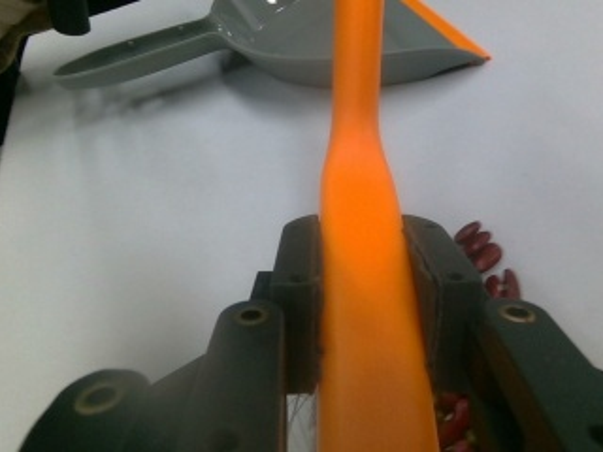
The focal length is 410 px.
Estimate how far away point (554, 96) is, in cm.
22.0
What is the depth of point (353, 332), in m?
0.078
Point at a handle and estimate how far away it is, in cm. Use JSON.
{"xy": [134, 59], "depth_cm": 24.9}
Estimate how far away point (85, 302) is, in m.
0.188
